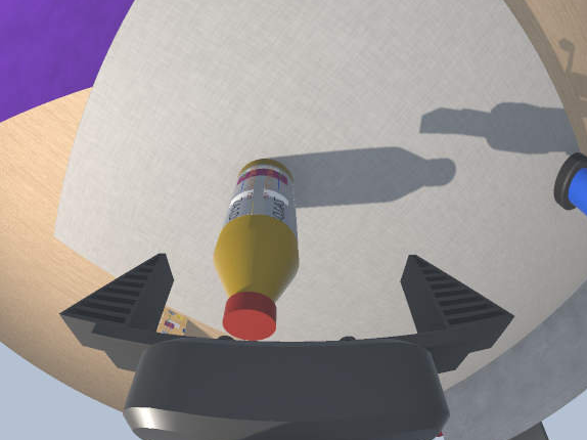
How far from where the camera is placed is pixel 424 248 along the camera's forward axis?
1.162 feet

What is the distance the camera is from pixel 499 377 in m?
0.544

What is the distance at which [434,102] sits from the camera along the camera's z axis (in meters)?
0.253

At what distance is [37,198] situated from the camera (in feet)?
3.905

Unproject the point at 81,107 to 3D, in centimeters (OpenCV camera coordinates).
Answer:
(-92.0, -47.6, 96.5)

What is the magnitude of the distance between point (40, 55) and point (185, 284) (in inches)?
22.04

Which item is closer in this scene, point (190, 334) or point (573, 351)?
point (573, 351)

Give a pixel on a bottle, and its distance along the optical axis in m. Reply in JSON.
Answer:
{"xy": [258, 248], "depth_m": 0.176}

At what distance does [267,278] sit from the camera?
168 millimetres

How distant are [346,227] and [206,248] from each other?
0.168 metres

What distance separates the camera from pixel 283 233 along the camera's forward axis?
0.624 feet

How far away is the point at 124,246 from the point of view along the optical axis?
0.340 m

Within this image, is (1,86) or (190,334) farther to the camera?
(190,334)

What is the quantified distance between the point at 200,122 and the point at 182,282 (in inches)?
8.81

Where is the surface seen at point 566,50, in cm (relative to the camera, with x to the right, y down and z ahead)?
(137.6, -81.6, 82.1)

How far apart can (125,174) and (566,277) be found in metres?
0.813

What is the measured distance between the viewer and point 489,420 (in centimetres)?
49.4
